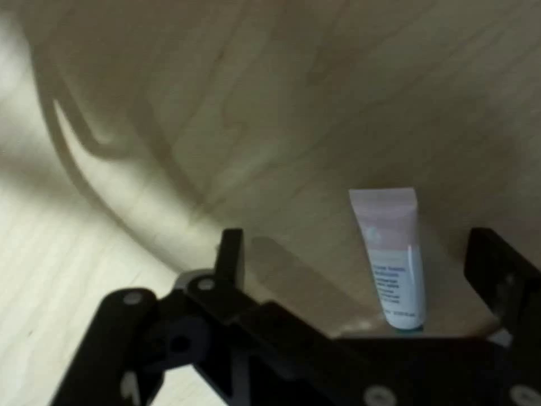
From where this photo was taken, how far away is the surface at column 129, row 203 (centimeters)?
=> I'd say 16.5 cm.
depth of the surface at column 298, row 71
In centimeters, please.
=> The camera is 13.8 cm from the surface at column 298, row 71.
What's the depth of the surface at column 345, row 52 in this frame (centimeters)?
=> The camera is 13.5 cm from the surface at column 345, row 52.
